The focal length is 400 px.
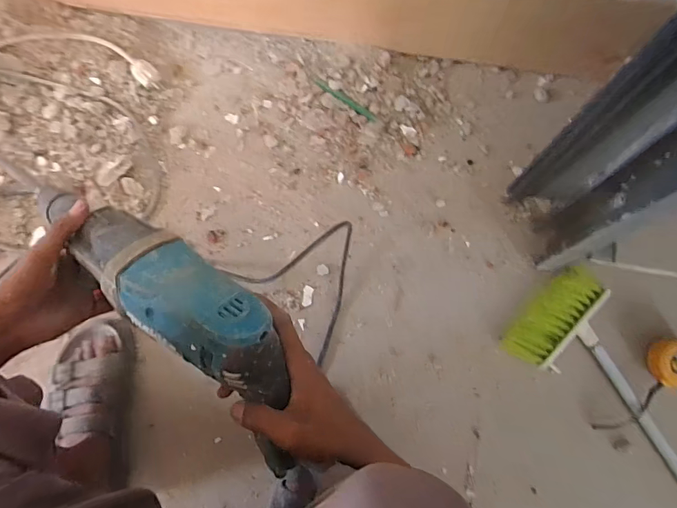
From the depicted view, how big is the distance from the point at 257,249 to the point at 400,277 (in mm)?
236

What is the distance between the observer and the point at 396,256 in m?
0.642

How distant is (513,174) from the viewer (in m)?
0.649

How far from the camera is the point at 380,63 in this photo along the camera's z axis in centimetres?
66.2

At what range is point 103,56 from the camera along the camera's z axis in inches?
26.99

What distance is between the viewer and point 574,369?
1.987 feet

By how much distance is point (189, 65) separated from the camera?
69.1 cm

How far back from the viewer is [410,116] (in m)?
0.669

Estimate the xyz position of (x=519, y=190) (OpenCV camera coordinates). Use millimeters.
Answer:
(272, -95, 606)

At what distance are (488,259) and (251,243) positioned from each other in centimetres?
38.1

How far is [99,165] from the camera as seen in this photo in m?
0.675

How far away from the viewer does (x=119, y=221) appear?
14.69 inches

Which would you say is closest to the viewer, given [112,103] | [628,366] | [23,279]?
[23,279]

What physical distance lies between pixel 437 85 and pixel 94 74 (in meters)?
0.594

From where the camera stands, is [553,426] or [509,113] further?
[509,113]

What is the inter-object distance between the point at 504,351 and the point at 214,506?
1.629 ft

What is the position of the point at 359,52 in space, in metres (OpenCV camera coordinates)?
(0.035, -0.336, 0.664)

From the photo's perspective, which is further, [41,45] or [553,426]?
[41,45]

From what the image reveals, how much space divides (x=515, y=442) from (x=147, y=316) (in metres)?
0.554

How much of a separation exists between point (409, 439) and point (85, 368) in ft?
1.612

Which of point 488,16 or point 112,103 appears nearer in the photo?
point 488,16

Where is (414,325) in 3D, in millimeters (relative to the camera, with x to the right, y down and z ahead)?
(119, 112, 628)

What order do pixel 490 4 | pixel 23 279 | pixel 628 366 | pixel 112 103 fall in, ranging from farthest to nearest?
pixel 112 103
pixel 628 366
pixel 490 4
pixel 23 279
